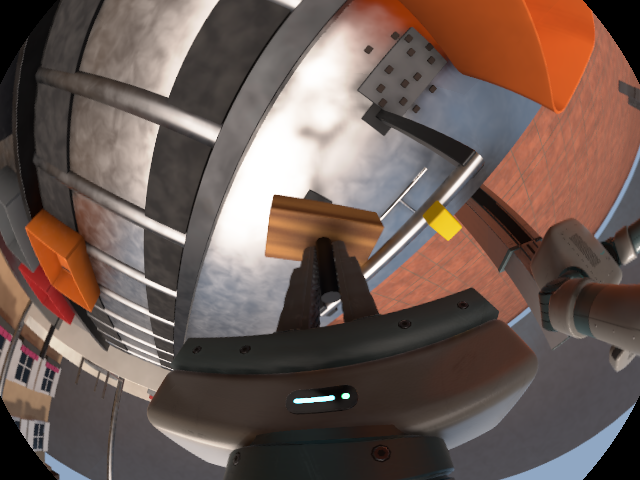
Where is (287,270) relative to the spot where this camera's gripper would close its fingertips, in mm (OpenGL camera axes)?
(-99, -72, -397)

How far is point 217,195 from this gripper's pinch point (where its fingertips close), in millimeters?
243

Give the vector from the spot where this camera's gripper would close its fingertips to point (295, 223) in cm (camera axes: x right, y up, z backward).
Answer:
(-2.8, 2.9, 1.7)

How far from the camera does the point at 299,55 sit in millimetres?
211

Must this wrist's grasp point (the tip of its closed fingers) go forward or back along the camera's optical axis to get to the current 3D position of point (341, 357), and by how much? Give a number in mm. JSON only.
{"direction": "back", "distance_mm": 148}

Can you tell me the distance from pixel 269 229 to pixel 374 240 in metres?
0.104

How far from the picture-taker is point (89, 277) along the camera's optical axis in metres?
0.495

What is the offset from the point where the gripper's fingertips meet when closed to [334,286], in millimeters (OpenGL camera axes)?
(5, -20, 48)

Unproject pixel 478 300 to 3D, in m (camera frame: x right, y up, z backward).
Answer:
(0.060, -0.023, -0.063)

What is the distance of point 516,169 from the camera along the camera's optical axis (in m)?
1.318

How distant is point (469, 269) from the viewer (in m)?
2.178

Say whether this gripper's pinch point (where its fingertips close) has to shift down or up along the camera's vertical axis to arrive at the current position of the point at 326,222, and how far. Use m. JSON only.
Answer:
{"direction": "up", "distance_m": 0.030}

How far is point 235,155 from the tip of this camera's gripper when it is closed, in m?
0.219

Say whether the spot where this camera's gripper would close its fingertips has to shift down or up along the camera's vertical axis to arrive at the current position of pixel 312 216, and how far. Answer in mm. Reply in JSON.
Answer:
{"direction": "up", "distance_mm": 35}

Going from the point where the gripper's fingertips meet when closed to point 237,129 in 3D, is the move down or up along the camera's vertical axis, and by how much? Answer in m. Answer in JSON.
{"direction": "up", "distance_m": 0.178}

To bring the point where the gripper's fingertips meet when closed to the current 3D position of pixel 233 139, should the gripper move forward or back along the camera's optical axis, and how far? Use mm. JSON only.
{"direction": "forward", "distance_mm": 73}

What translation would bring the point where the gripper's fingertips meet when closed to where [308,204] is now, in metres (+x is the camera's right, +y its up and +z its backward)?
(-0.017, 0.048, 0.009)

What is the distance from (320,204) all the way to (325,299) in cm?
9.1

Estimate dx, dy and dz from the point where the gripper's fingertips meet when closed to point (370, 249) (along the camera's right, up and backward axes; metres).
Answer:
(0.047, 0.005, -0.012)

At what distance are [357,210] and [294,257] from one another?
80 mm
